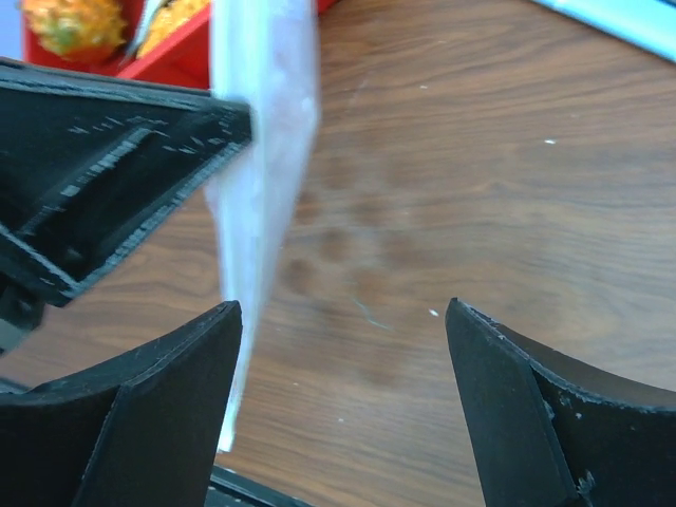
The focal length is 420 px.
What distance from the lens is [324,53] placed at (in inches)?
14.83

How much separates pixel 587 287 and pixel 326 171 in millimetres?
216

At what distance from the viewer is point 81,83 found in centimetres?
11.5

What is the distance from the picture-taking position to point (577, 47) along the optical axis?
0.275m

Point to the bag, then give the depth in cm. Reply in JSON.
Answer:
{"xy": [259, 158], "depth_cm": 15.0}

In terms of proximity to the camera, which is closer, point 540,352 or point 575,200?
point 540,352

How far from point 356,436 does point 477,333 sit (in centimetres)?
23.1

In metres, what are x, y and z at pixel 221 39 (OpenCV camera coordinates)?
(-0.040, -0.071, 0.133)

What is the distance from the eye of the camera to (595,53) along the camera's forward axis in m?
0.270

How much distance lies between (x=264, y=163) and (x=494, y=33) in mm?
245

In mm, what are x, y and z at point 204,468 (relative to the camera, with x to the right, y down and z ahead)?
(-39, 57, 112)

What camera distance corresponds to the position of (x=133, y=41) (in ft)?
1.644

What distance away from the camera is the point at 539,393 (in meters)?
0.078

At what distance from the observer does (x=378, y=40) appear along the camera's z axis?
351 mm

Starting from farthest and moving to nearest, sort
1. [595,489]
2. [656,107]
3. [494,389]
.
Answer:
[656,107] → [494,389] → [595,489]

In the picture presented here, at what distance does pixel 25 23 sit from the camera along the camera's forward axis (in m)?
0.498

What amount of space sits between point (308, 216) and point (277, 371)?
13.6cm

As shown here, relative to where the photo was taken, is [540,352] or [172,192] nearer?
[540,352]
